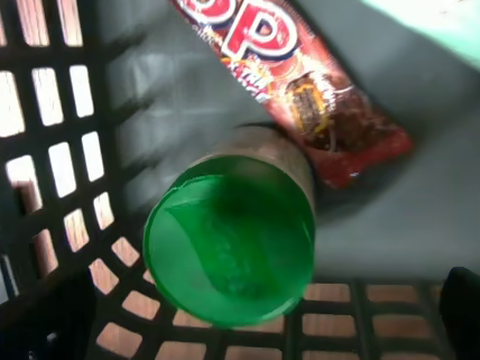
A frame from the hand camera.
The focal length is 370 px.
**Question:** Ranking the objects by how close they appear to the image's bottom edge, closest first, does the green lid rank above the mint-green packet at (464, 7)?
**Answer:** yes

**Question:** To push the green lid toward the mint-green packet at (464, 7), which side of the green lid does my hand go on, right or left, from the camera's view?
**Answer:** left

**Question:** Seen from the camera, which direction should I sweep my arm to get from the green lid over to the mint-green packet at (464, 7): right or left?
**Answer:** right

**Question:** Sweeping upward from the bottom border of the picture, would the mint-green packet at (464, 7) be reached before the green lid?
**Answer:** no

